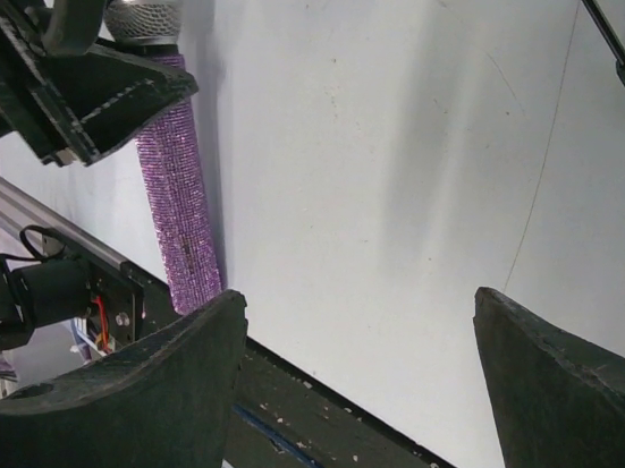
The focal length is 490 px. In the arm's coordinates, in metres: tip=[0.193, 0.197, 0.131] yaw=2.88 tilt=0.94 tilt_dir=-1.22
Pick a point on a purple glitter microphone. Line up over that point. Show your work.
Purple glitter microphone: at (142, 18)
Going straight down, the gripper lands at: (508, 247)
Error right in the picture ≈ -0.199 m
Error up in the picture ≈ 0.126 m
Picture right, in the arm's axes = (cos(yaw), sin(yaw)) = (cos(2.88), sin(2.88)) = (-0.966, 0.259)
Picture up, in the arm's axes = (-sin(yaw), cos(yaw)) = (-0.259, -0.966)
Move = error right * picture right + error up * picture up = -0.199 * (-0.966, 0.259) + 0.126 * (-0.259, -0.966) = (0.160, -0.173) m
Goal = tip + move = (0.193, 0.197) + (0.160, -0.173) = (0.353, 0.024) m
Length of the move = sqrt(0.160^2 + (-0.173)^2) = 0.236 m
Lined up before the move (within 0.02 m)? 0.236 >= 0.02, so no
